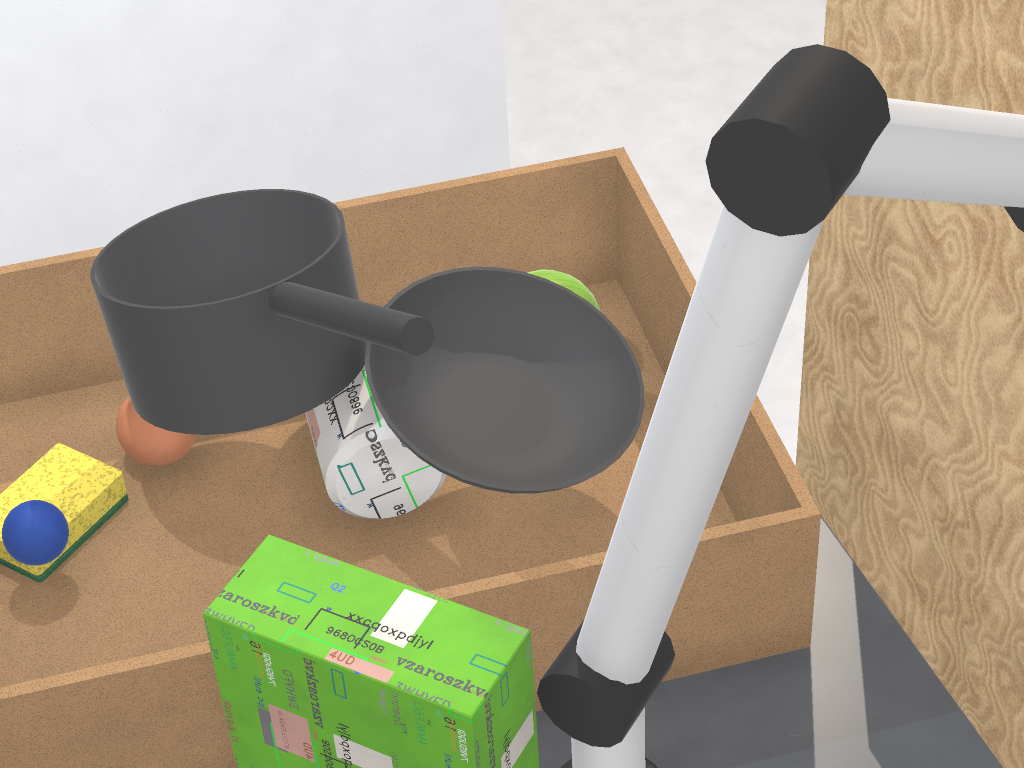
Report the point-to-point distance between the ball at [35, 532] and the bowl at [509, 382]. My estimate is 1 ft.
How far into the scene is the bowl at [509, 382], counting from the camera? It's about 4 ft away.
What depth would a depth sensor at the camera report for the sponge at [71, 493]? Roughly 4 ft.
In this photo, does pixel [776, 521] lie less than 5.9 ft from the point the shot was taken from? Yep
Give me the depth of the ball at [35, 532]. 4 ft from the camera.
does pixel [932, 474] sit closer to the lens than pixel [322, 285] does Nope
